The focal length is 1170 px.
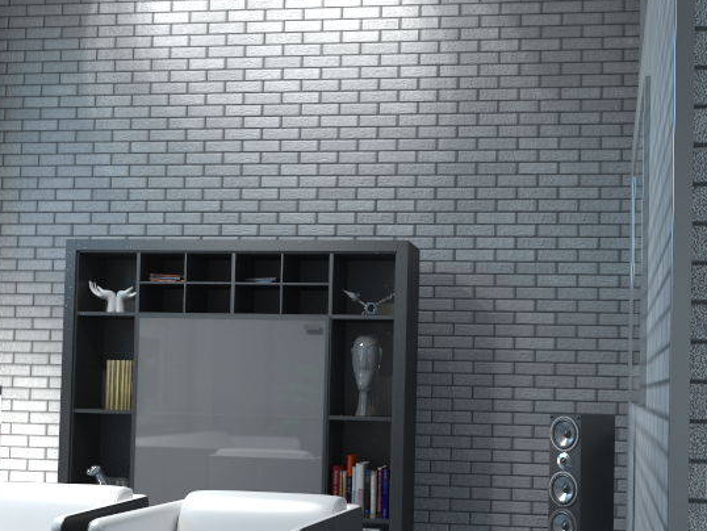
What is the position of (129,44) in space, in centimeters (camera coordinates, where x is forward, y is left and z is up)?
(731, 136, 134)

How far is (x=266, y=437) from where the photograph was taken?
6.26 m

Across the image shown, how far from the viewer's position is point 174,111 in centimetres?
720

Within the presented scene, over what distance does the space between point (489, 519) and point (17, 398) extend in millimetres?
2971

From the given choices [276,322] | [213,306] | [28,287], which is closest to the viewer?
[276,322]

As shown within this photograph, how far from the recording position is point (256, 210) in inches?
277

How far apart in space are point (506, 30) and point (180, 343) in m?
2.59

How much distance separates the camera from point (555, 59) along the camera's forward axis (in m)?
6.74

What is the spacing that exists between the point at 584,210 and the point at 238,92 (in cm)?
219

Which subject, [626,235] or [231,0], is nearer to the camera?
[626,235]

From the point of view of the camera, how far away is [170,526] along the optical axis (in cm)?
452

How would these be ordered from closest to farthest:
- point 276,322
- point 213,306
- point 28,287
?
point 276,322
point 213,306
point 28,287

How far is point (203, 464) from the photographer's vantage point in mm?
6314

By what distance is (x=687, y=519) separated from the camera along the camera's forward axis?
6.69 feet

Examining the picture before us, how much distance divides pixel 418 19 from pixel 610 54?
1.14 metres

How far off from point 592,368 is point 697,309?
4.51 meters

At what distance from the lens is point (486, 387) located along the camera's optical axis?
6.61m

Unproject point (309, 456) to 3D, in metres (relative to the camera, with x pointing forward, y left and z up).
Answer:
(6.19, 0.23, -1.02)

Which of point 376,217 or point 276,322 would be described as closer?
point 276,322

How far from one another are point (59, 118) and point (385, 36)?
2079 mm

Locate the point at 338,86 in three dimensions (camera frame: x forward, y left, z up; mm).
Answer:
(6998, 85, 1057)

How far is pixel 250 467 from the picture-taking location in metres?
6.26

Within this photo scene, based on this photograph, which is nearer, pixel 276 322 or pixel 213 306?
pixel 276 322
